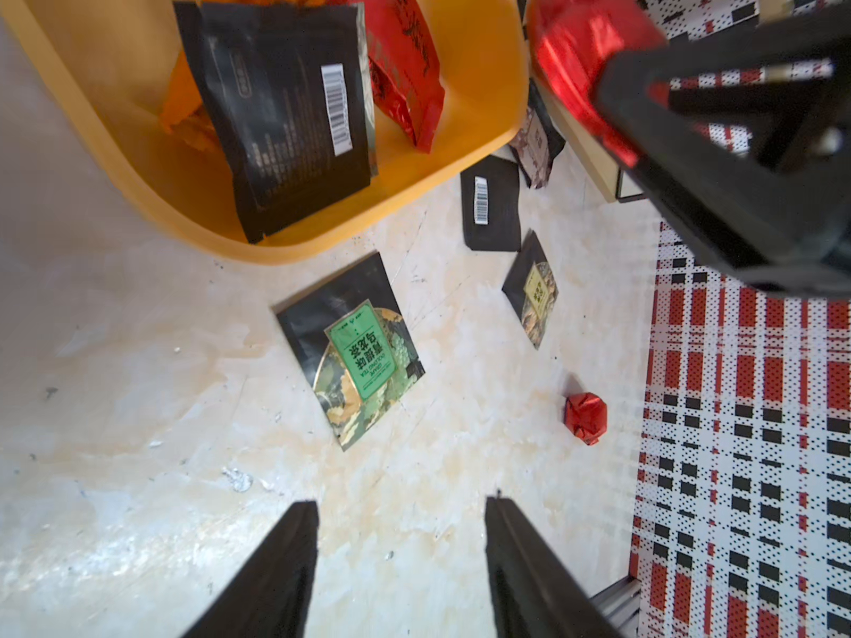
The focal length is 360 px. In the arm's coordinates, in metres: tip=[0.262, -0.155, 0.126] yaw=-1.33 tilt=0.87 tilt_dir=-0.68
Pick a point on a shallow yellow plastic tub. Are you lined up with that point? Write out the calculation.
Shallow yellow plastic tub: pixel (102, 49)
Going straight down, the gripper lands at: (239, 425)
Error right in the picture ≈ -0.054 m
Error up in the picture ≈ 0.148 m
Picture right, in the arm's axes = (cos(yaw), sin(yaw)) = (cos(-1.33), sin(-1.33)) = (0.238, -0.971)
Picture up, in the arm's axes = (-sin(yaw), cos(yaw)) = (0.971, 0.238)
Move = error right * picture right + error up * picture up = -0.054 * (0.238, -0.971) + 0.148 * (0.971, 0.238) = (0.131, 0.088) m
Goal = tip + move = (0.262, -0.155) + (0.131, 0.088) = (0.393, -0.067) m
Distance to move = sqrt(0.131^2 + 0.088^2) = 0.158 m
Lined up (within 0.02 m)? 0.158 >= 0.02, so no
